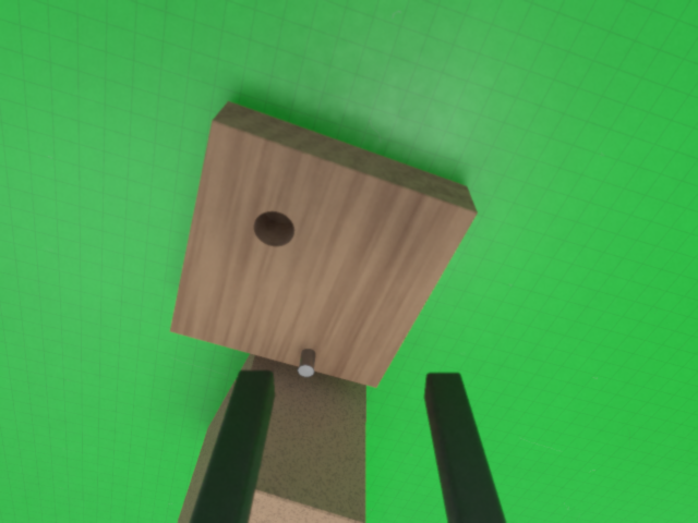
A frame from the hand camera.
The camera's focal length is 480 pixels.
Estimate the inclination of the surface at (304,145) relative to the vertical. around 0°
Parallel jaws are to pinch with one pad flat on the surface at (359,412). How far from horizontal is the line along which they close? around 0°
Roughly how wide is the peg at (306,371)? around 7 mm
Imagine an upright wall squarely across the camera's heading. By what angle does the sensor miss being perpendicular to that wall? around 34°
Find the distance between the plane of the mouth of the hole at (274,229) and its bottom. around 21 mm
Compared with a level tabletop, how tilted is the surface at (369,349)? around 0°
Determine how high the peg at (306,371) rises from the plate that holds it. around 12 mm
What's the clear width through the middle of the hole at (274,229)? around 18 mm
